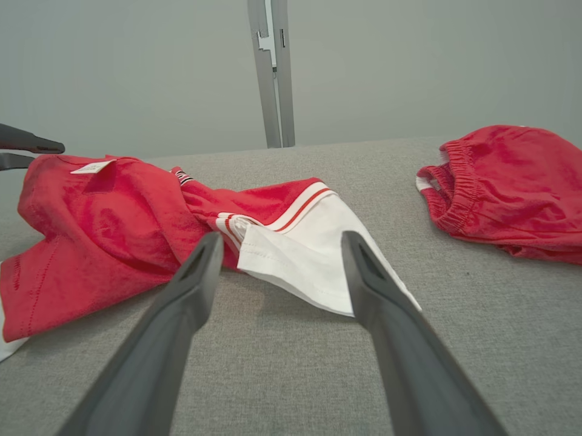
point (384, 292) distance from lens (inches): 3.2
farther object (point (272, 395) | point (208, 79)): point (208, 79)
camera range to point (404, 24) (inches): 24.7
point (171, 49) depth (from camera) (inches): 25.5
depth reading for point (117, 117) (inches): 28.9
